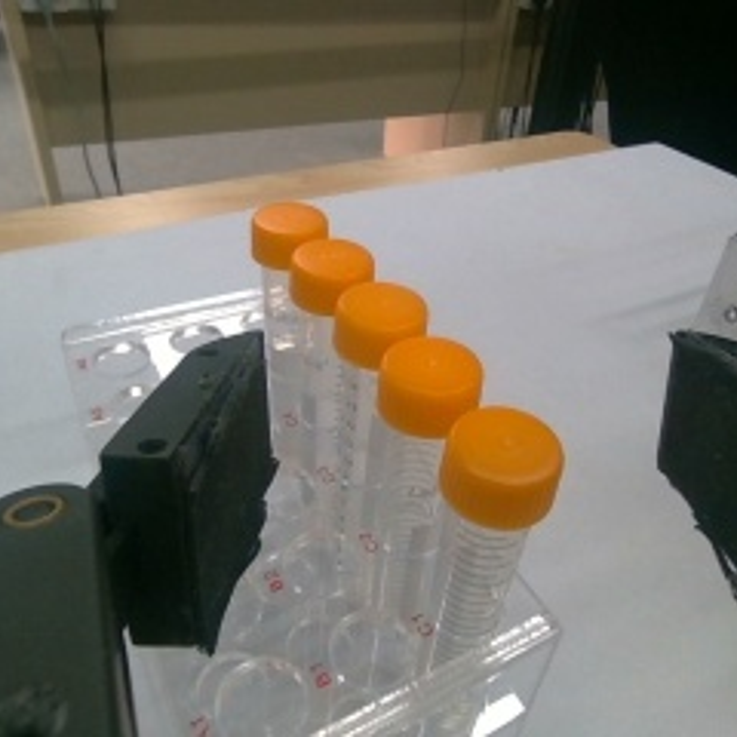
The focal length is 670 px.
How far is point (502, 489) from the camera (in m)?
0.111
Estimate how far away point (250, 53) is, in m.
1.485
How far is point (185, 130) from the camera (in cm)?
151.4
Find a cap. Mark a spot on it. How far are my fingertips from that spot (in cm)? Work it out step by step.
Where the fingertips would meet: pixel (457, 380), depth ≈ 11.2 cm
Cap: pixel (502, 468), depth ≈ 11.3 cm
Forward = object depth - fingertip depth = 11.3 - 11.2 = 0.1 cm
Right of the fingertips ≈ 0.8 cm
Down from the fingertips ≈ 1.5 cm
Straight-line distance = √(forward² + right² + down²) = √(0.1² + 0.8² + 1.5²) = 1.7 cm
